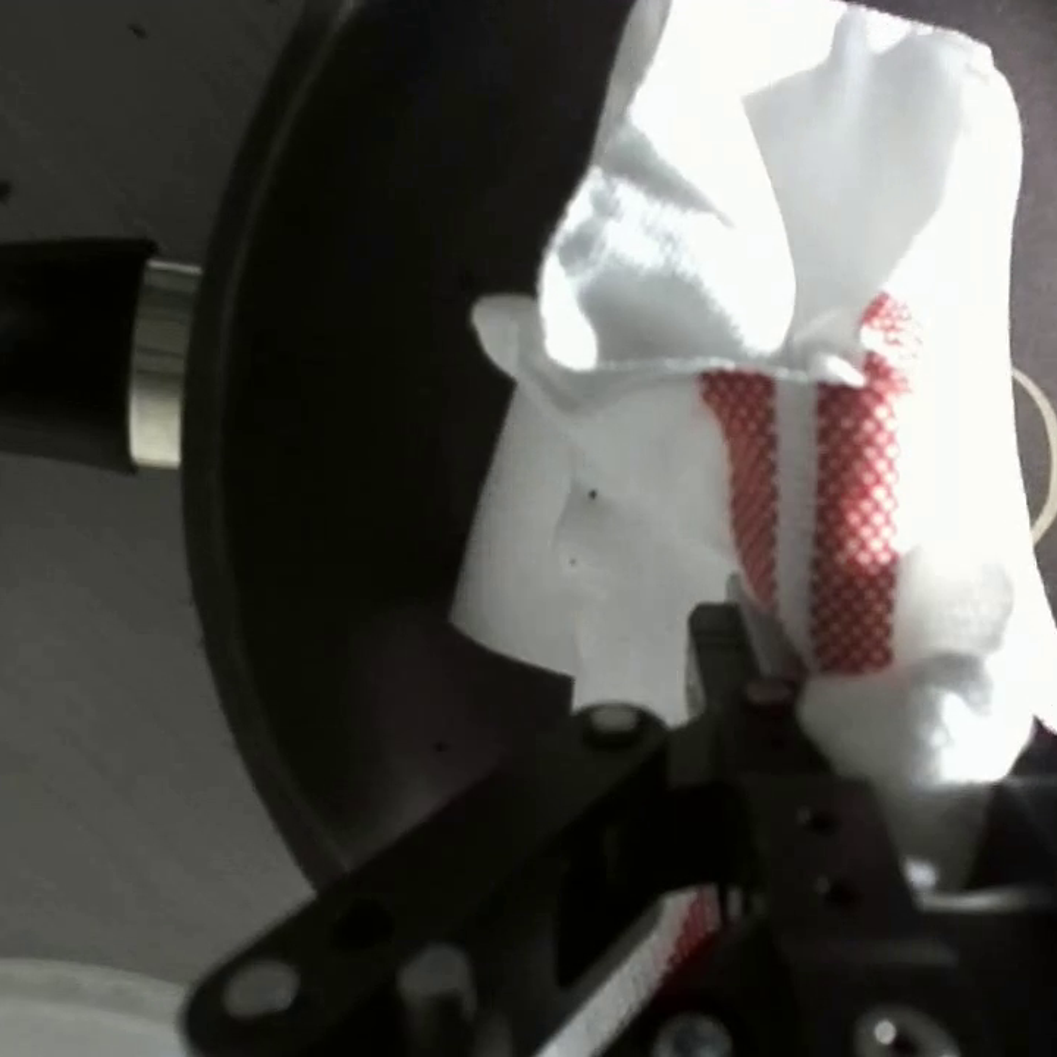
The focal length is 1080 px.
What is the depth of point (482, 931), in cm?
9.1
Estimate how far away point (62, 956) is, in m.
0.278
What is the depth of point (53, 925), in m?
0.275
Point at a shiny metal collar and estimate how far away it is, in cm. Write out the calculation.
Pixel: (159, 366)
Endpoints: (148, 467), (171, 262)
Span in pixels = √((171 − 148)² + (467 − 262)²) = 206 px
Actual span ≈ 3.8 cm
Depth = focal length × actual span ÷ span in pixels = 1080 × 3.8 ÷ 206 = 19.9 cm
